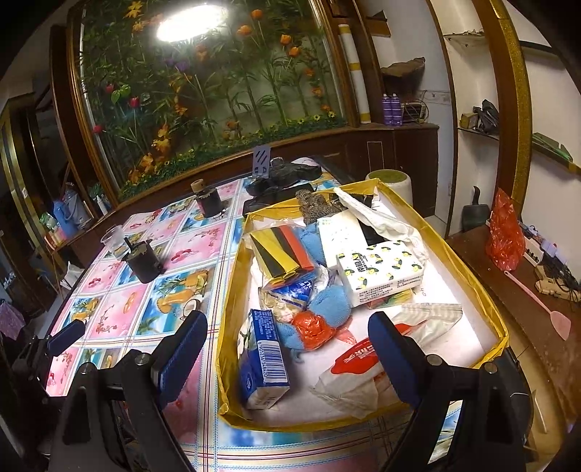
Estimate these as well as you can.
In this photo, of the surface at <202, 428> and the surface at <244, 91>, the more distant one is the surface at <244, 91>.
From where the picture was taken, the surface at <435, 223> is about 57.9 inches away.
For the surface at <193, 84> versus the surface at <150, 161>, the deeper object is the surface at <150, 161>.
